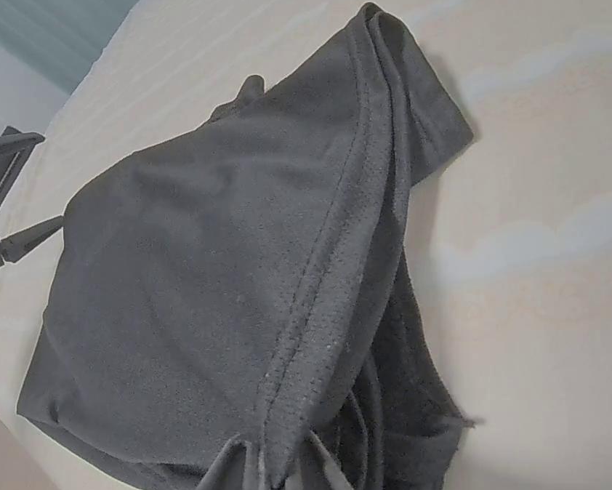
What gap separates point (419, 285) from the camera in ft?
0.40

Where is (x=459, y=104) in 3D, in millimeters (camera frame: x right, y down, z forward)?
(65, -57, 147)

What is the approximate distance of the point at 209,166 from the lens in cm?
20.4

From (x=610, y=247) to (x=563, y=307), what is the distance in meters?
0.02

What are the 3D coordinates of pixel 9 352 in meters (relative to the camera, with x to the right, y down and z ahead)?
(-0.322, 0.121, 0.329)

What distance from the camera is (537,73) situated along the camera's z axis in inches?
5.14

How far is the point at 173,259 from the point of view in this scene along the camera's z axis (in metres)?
0.18

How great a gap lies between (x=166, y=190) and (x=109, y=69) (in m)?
0.74

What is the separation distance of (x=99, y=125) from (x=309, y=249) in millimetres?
530

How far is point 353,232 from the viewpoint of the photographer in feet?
0.41

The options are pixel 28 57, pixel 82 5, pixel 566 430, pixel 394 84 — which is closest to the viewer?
pixel 566 430

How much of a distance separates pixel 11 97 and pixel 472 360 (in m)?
2.82

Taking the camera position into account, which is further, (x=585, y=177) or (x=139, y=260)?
(x=139, y=260)

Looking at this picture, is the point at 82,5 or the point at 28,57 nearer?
the point at 82,5

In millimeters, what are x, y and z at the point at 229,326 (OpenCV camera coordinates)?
(-29, 31, 141)

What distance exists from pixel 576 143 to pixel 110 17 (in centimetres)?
226.4

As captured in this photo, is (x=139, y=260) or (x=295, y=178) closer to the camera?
(x=295, y=178)

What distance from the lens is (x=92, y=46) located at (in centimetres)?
184.4

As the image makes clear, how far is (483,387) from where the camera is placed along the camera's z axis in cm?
9.8

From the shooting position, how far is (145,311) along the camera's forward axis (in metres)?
0.18

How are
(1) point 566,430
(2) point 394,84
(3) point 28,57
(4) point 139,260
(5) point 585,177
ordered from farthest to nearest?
1. (3) point 28,57
2. (4) point 139,260
3. (2) point 394,84
4. (5) point 585,177
5. (1) point 566,430

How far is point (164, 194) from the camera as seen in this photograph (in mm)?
217

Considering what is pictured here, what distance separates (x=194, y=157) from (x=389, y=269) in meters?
0.15
